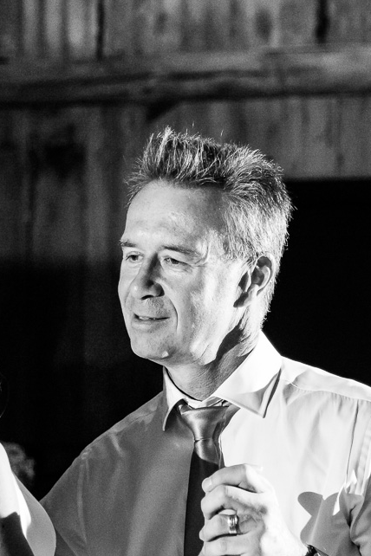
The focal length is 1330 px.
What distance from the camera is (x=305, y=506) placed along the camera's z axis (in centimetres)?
188

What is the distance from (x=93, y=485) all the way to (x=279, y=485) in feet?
1.05

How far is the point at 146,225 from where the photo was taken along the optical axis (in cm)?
201

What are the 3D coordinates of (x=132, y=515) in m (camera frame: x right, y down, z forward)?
(-0.08, 0.36, 1.99)

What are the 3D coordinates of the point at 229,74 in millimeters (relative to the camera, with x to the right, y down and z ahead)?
(213, -987, 6593)

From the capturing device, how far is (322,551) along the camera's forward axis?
1735 mm

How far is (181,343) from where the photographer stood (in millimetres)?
1976

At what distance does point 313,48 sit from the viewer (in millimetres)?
6480

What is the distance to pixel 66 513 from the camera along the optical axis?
6.72ft

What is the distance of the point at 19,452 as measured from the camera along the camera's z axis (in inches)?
161

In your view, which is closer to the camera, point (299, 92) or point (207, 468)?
point (207, 468)

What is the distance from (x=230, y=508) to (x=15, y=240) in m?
5.58

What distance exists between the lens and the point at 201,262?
1.98m

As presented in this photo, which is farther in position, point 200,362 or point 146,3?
point 146,3

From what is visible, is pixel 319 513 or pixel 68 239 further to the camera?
pixel 68 239

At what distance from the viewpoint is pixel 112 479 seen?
2040 mm

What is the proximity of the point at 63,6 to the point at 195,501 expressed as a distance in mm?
5356

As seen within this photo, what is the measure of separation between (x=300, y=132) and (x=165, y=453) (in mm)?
4719

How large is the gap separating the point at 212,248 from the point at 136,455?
34 centimetres

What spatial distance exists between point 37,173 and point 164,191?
509cm

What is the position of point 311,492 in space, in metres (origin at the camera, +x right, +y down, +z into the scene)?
(0.18, 0.31, 1.88)
